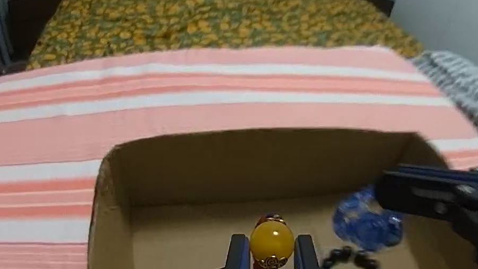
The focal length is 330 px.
Tell me how wide the yellow bead at [270, 240] is.
Roughly 0.016 meters.
How far off is the cardboard box at [172, 199] from whoever took this picture?
It's 0.294 meters away.
How far from the camera would you say the striped cloth at [39, 153] is?
Approximately 0.322 meters.
What is the Euclidean distance between the yellow bead at [270, 240] and the striped cloth at [39, 153]?
Just about 0.344 meters.
